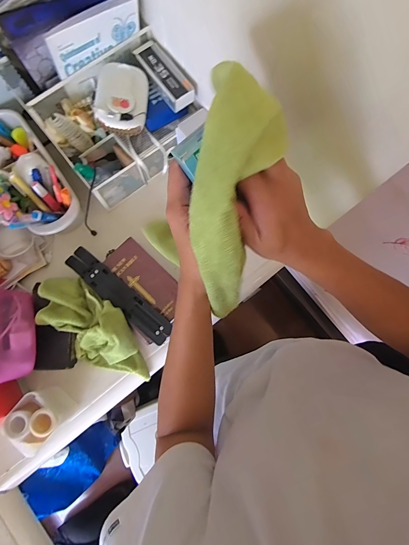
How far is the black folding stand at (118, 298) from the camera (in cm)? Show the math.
Edges: (73, 254), (168, 337)
Physical size ≈ 23.1 cm
Size in pixels = √((168 − 73)² + (337 − 254)²) = 126 px
Focal length ≈ 300 px
Depth = focal length × physical size / size in pixels = 300 × 23.1 / 126 = 55.0 cm
